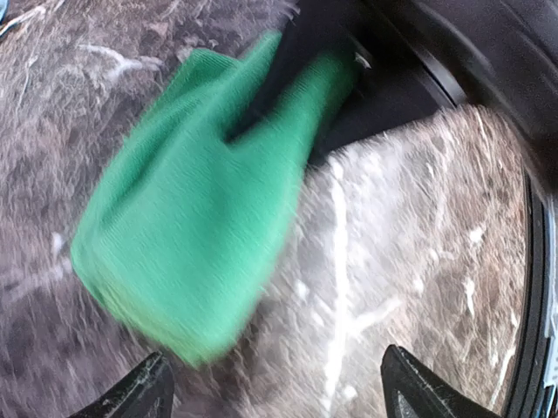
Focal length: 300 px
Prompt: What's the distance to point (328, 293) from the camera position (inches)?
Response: The camera is 6.4 inches from point (328, 293).

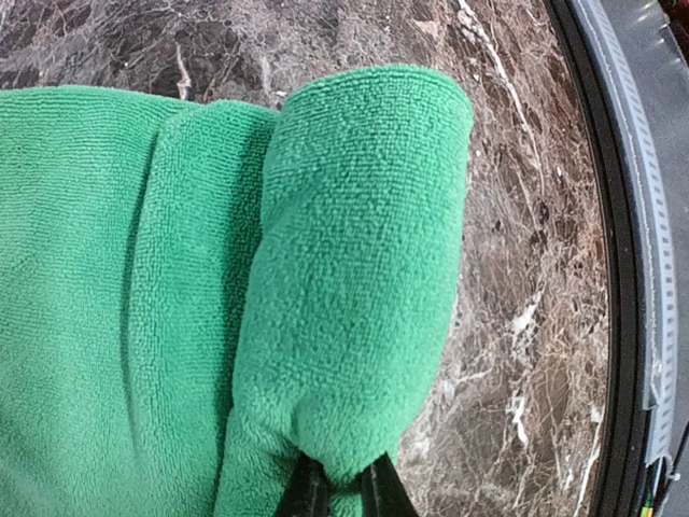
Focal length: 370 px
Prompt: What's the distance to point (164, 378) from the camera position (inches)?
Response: The camera is 3.6 inches from point (164, 378).

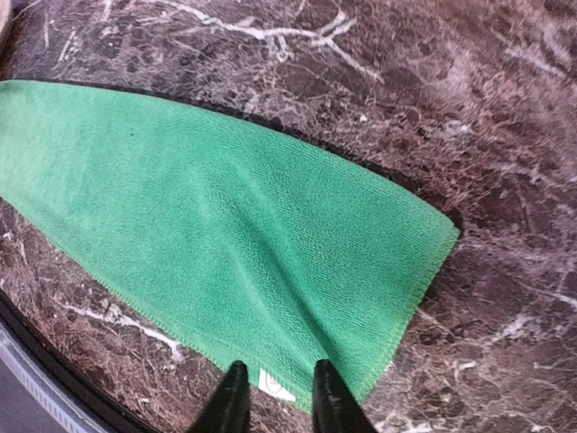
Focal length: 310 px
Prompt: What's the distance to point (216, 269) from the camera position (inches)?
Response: The camera is 7.3 inches from point (216, 269).

